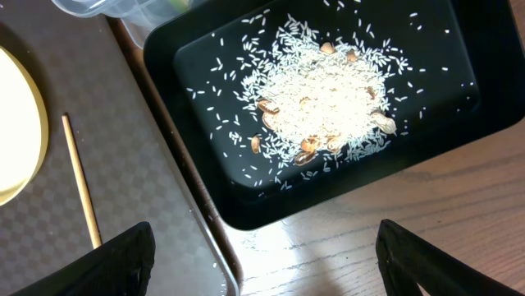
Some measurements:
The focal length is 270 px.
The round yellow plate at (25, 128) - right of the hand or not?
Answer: no
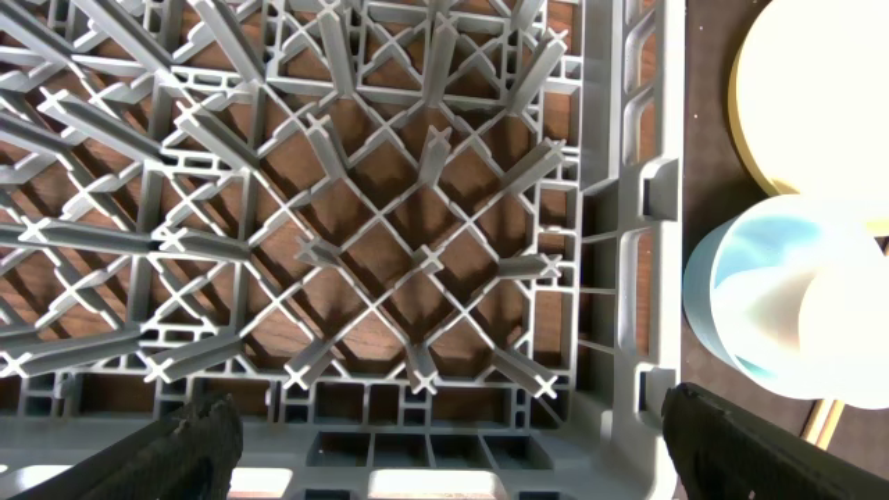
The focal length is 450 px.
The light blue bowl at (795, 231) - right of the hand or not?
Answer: yes
